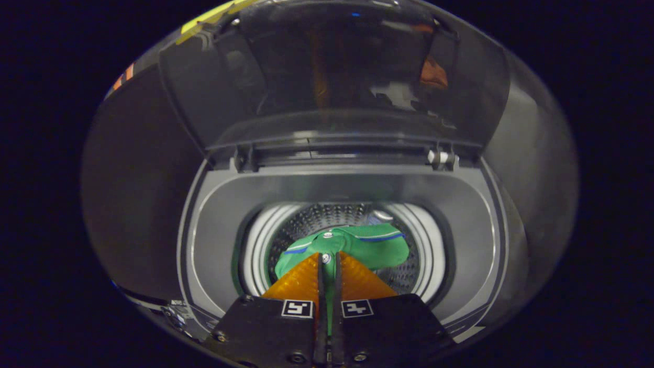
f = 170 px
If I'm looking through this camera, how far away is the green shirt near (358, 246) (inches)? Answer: 5.2in
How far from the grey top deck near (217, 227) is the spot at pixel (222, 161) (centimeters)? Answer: 10.2cm
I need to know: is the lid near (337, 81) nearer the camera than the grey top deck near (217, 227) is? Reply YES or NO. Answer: YES
